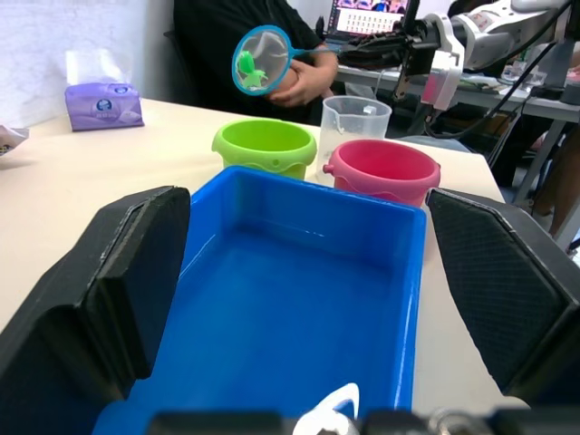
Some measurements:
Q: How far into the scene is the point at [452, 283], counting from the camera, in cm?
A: 8.6
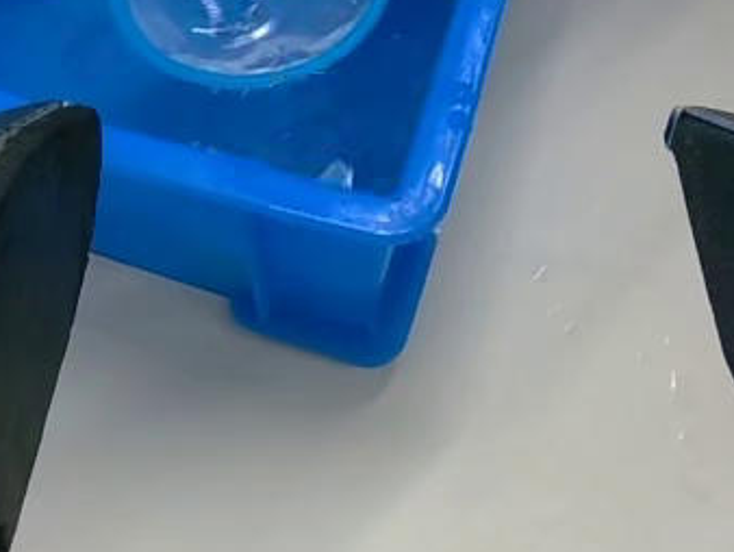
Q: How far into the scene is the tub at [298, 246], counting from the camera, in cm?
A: 18.5
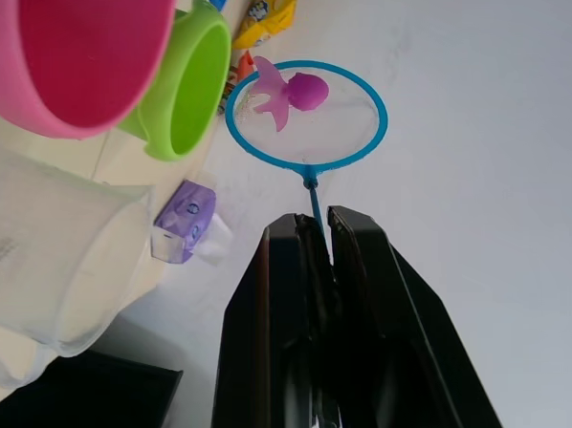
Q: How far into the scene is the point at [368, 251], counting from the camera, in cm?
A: 6.9
